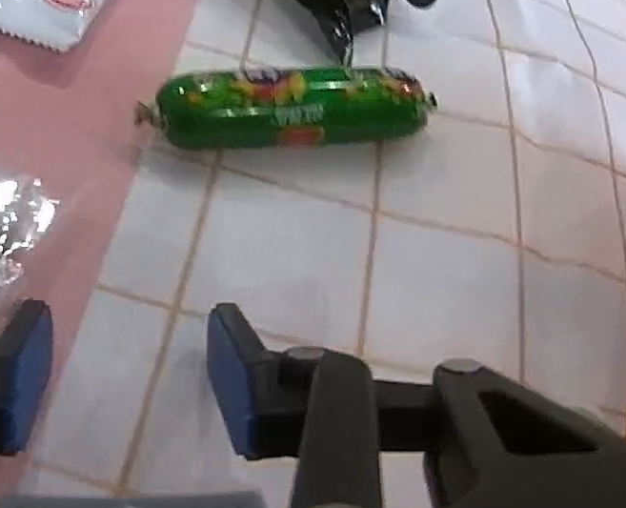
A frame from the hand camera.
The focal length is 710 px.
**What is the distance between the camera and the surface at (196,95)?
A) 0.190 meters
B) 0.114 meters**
A) 0.190 meters

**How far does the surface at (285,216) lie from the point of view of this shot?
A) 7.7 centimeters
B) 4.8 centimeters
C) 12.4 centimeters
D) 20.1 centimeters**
D) 20.1 centimeters

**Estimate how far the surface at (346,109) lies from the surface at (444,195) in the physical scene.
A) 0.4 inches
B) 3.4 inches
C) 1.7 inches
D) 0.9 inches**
C) 1.7 inches

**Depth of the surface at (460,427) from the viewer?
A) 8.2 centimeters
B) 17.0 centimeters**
A) 8.2 centimeters

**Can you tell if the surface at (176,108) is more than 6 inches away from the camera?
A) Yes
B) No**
A) Yes

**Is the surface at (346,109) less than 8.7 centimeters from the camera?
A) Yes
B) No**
B) No

